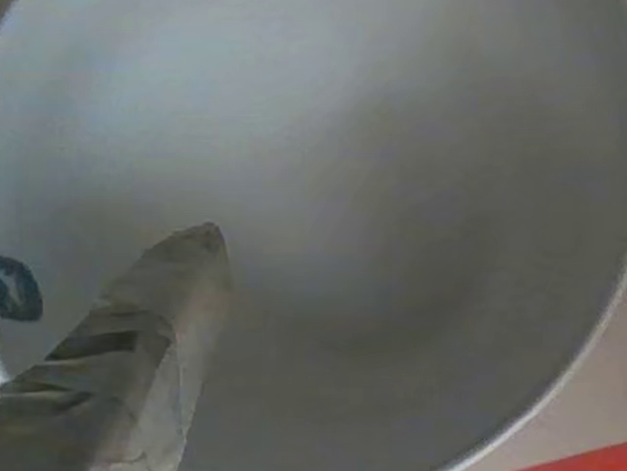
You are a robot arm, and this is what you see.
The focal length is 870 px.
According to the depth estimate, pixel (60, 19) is 179 millimetres from the camera.
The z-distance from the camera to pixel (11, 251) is 162 millimetres.
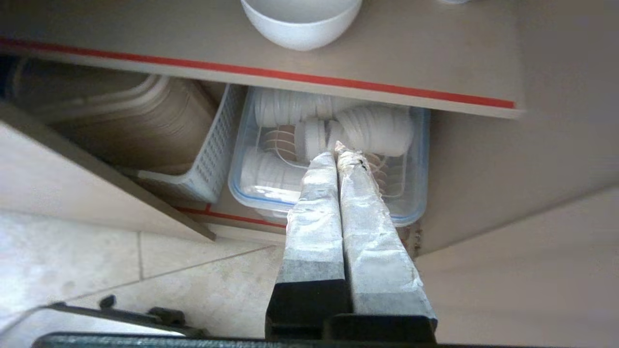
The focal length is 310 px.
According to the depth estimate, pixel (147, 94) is 422 millimetres from the camera.
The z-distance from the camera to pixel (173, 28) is 339 millimetres.
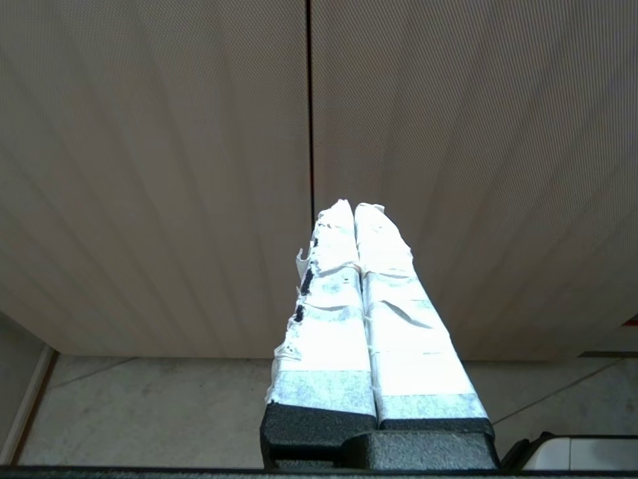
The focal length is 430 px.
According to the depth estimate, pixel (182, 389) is 729 millimetres from the camera.
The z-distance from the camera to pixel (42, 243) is 432 millimetres.
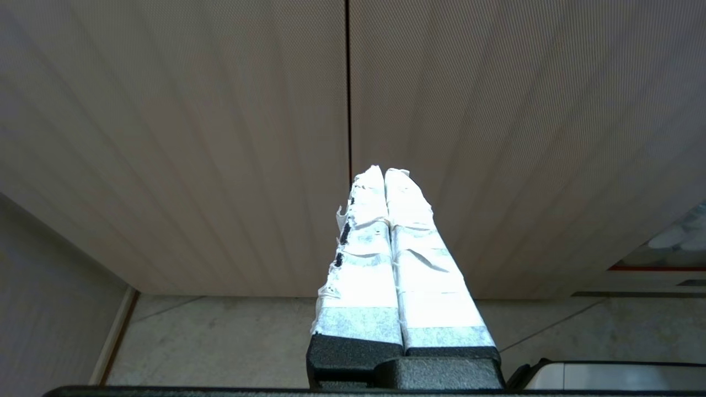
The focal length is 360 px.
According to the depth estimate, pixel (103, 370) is 668 millimetres from the camera.
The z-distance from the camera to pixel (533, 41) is 252 millimetres.
